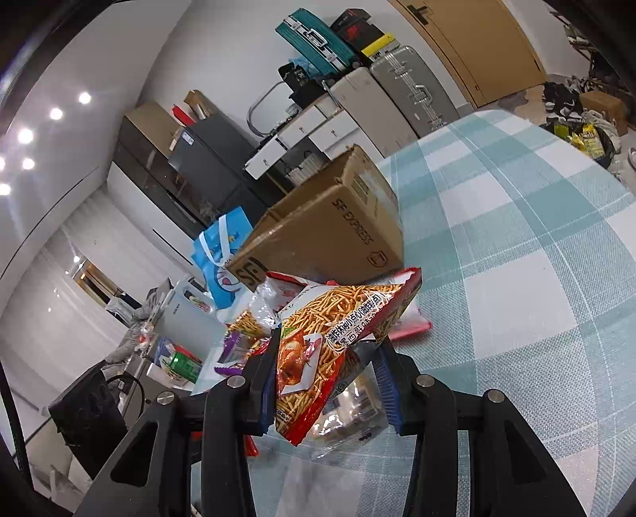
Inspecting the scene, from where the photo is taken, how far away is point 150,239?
3.23m

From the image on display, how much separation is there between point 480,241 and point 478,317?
76mm

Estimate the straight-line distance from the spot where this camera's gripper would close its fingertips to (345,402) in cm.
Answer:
5.8

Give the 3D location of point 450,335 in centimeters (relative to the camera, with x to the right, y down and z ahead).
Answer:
(8.6, 4.3, 15.4)

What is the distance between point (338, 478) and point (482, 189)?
304 millimetres

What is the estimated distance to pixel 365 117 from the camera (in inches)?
58.58

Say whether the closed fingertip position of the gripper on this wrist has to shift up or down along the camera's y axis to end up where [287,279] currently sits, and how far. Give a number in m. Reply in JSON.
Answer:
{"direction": "up", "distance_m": 0.033}

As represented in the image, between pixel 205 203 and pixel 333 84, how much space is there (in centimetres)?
204.1

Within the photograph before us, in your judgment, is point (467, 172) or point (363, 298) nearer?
point (363, 298)

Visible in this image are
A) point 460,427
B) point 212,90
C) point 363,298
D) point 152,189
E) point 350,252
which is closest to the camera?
point 460,427

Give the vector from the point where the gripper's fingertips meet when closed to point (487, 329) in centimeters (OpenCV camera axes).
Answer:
(10.4, 0.0, 0.6)

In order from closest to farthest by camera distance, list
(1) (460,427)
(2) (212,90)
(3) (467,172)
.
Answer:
(1) (460,427) < (3) (467,172) < (2) (212,90)

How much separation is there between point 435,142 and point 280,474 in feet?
1.77

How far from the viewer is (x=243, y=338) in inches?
11.34

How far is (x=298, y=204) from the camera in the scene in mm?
374

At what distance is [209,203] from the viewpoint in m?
2.46

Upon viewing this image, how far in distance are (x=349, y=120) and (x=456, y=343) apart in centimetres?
182.2

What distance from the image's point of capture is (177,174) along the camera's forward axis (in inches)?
92.74

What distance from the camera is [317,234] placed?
218mm

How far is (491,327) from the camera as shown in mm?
134

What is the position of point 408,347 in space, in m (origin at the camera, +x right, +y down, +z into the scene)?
(0.059, 0.055, 0.172)

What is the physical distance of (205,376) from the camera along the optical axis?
15.43 inches

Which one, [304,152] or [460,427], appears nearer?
[460,427]

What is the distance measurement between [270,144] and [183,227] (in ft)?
6.87

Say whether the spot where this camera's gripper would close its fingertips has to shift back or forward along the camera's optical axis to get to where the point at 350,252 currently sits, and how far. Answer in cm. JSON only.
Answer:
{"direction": "forward", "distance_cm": 9.7}

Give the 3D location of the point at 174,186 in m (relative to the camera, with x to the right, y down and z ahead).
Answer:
(-1.969, -1.126, 2.492)

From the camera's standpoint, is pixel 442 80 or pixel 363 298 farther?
pixel 442 80
